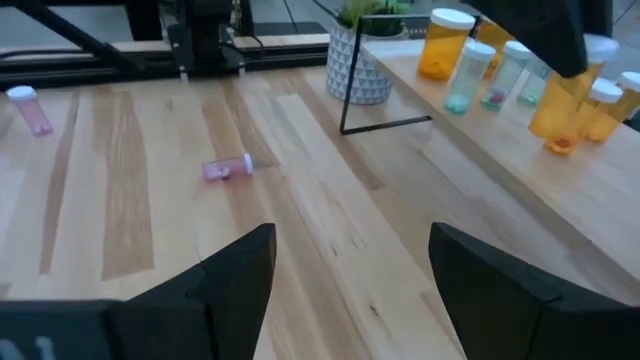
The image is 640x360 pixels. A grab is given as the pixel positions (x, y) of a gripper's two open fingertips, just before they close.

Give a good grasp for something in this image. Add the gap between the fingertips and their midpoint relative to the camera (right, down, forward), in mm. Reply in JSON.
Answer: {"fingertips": [[193, 171], [261, 168]], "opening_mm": 88, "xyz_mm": [-128, -15, 430]}

